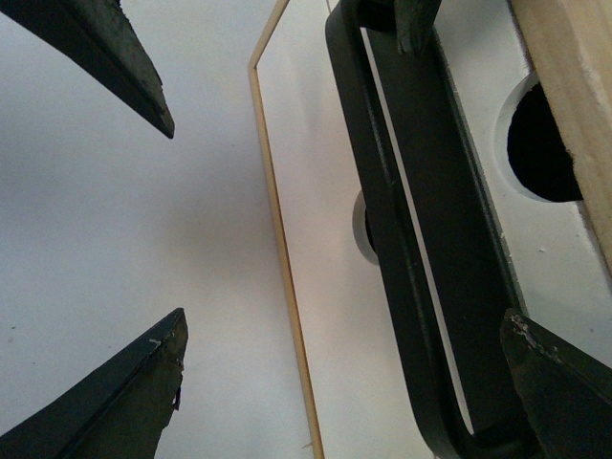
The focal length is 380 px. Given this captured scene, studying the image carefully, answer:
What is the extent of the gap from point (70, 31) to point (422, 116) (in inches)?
4.17

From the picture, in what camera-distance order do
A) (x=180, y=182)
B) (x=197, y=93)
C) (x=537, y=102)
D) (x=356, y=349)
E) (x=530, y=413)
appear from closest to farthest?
(x=530, y=413)
(x=537, y=102)
(x=356, y=349)
(x=180, y=182)
(x=197, y=93)

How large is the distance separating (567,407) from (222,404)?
0.197m

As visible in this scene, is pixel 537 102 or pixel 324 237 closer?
pixel 537 102

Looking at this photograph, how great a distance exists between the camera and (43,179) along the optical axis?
0.222 m

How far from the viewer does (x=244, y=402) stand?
0.235 m

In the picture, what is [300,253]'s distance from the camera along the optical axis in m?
0.247

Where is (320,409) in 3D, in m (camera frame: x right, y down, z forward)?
(0.009, 0.108, 0.233)

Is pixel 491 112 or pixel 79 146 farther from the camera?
pixel 79 146

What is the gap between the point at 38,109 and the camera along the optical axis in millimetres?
232

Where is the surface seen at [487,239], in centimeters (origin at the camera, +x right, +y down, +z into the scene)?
(5.7, 0.2, 12.0)

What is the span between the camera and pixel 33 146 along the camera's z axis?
8.86 inches

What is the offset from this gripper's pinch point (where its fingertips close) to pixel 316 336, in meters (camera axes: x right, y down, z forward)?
(-0.002, 0.040, 0.134)

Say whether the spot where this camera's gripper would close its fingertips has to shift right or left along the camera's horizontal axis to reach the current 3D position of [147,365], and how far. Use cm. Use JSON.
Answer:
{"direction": "left", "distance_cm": 4.2}

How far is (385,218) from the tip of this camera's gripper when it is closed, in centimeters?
3.8

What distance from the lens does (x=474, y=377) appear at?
0.111 m

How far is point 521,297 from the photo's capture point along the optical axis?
115 mm

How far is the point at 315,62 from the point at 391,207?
13.5 centimetres

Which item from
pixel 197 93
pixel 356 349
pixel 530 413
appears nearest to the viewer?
pixel 530 413

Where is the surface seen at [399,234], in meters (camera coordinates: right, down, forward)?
(0.028, 0.000, 0.116)

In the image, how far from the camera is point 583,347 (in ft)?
0.331

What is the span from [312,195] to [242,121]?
10.5 centimetres

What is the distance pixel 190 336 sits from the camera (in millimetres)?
233

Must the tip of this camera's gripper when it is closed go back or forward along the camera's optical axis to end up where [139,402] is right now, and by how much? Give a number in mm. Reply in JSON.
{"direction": "back", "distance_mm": 22}

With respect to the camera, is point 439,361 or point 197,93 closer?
point 439,361

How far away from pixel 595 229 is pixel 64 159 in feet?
0.862

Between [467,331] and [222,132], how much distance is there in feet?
0.749
